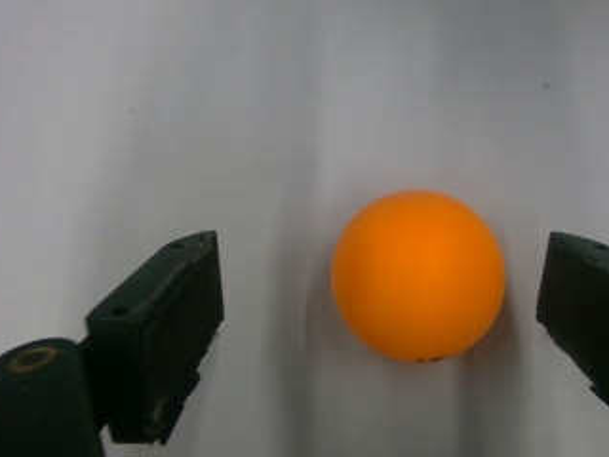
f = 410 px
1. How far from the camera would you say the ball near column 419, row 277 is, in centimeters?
Approximately 8.3 centimeters.
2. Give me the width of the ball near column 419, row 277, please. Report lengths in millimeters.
39 millimeters, roughly.
